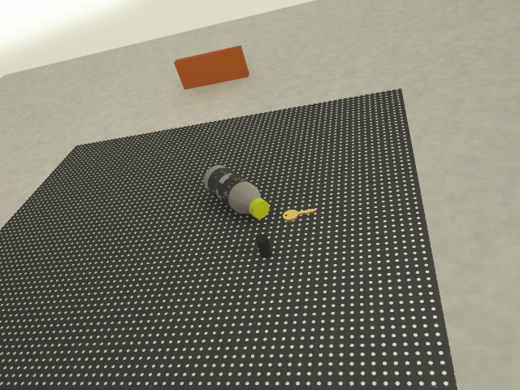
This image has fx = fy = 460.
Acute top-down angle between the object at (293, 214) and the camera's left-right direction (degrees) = 8
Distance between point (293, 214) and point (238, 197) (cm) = 9.1
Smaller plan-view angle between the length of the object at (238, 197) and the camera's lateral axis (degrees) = 56
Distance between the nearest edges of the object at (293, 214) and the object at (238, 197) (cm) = 2.3
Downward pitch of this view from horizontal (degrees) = 34
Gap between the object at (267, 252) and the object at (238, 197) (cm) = 5.8
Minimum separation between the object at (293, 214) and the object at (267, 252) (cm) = 6.4
